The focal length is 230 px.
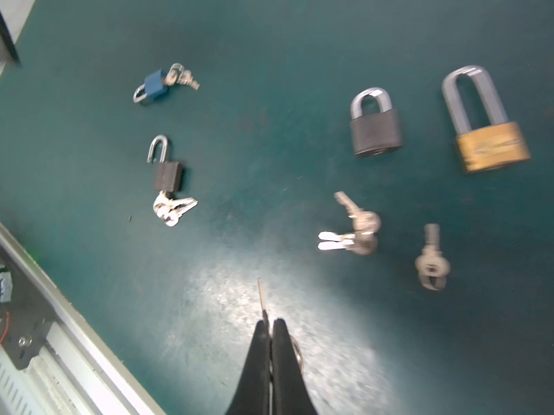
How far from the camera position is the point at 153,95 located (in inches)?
10.39

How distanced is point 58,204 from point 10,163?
0.145m

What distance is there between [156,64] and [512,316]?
0.395 metres

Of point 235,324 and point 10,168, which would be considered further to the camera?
point 10,168

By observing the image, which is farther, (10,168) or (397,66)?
(10,168)

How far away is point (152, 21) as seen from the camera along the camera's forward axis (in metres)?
0.292

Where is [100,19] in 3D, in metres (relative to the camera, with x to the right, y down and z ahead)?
(-0.259, -0.259, 0.328)

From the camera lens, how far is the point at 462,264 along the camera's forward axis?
0.162 meters

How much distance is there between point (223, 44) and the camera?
0.252m

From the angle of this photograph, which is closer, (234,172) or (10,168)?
(234,172)

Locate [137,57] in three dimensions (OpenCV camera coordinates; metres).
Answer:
(-0.181, -0.183, 0.292)

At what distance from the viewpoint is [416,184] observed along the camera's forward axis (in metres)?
0.177

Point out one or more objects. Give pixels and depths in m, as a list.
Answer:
- key (261, 296): 0.200 m

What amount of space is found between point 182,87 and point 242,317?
0.785 ft

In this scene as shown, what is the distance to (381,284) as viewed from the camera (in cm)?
17.5

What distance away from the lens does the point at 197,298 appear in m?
0.221

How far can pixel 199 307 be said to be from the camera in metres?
0.218
